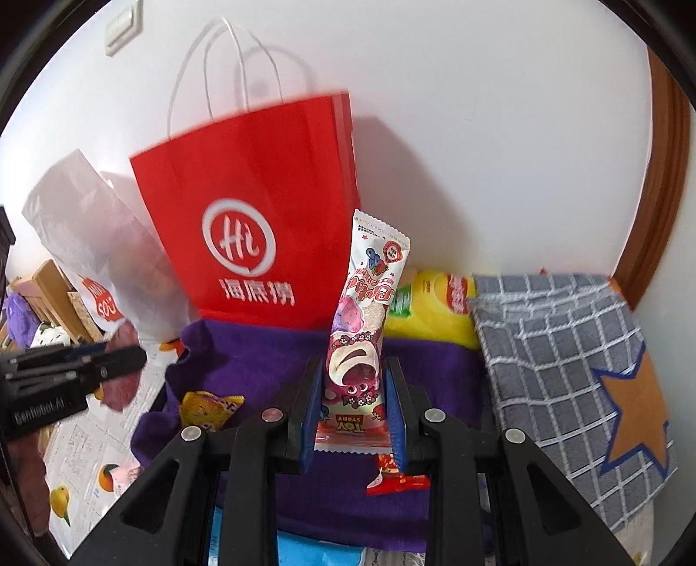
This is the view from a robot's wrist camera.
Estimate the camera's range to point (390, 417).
9.3 centimeters
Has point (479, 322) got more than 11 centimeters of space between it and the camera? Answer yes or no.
Yes
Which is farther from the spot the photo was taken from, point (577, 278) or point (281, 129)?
Point (577, 278)
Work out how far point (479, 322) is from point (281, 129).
24.9 centimeters
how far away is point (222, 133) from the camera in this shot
16.5 centimeters
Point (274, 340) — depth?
31.0 centimeters
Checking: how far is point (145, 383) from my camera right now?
28.4 centimeters
